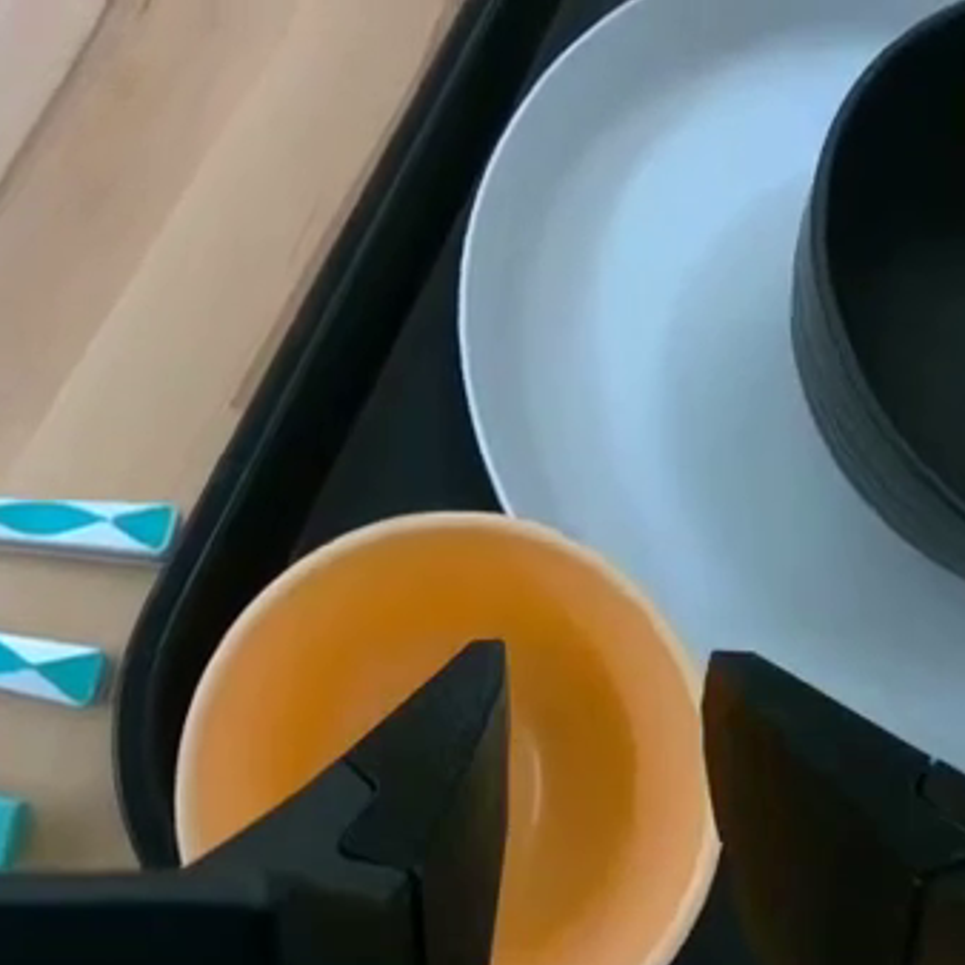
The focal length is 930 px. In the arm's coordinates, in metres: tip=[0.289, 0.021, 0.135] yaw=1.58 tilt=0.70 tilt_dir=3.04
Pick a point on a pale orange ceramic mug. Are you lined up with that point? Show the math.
Pale orange ceramic mug: pixel (423, 583)
Spot straight below the gripper: (523, 770)
Offset right in the image ≈ -0.024 m
Offset up in the image ≈ 0.027 m
Image right, in the arm's axes = (cos(yaw), sin(yaw)) = (cos(1.58), sin(1.58)) = (-0.009, 1.000)
Image up, in the arm's axes = (-sin(yaw), cos(yaw)) = (-1.000, -0.009)
Move = offset right × image right + offset up × image up = -0.024 × (-0.009, 1.000) + 0.027 × (-1.000, -0.009) = (-0.027, -0.024) m
Target = tip + move = (0.289, 0.021) + (-0.027, -0.024) = (0.262, -0.003) m
Distance to move = √((-0.027)² + (-0.024)²) = 0.036 m
Lined up (within 0.02 m)? 0.036 ≥ 0.02, so no
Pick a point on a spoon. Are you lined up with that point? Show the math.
Spoon: pixel (69, 526)
Spot straight below the gripper: (523, 770)
Offset right in the image ≈ -0.115 m
Offset up in the image ≈ 0.059 m
Image right, in the arm's axes = (cos(yaw), sin(yaw)) = (cos(1.58), sin(1.58)) = (-0.009, 1.000)
Image up, in the arm's axes = (-sin(yaw), cos(yaw)) = (-1.000, -0.009)
Move = offset right × image right + offset up × image up = -0.115 × (-0.009, 1.000) + 0.059 × (-1.000, -0.009) = (-0.058, -0.116) m
Target = tip + move = (0.289, 0.021) + (-0.058, -0.116) = (0.231, -0.095) m
Distance to move = √((-0.058)² + (-0.116)²) = 0.130 m
Lined up (within 0.02 m)? 0.130 ≥ 0.02, so no
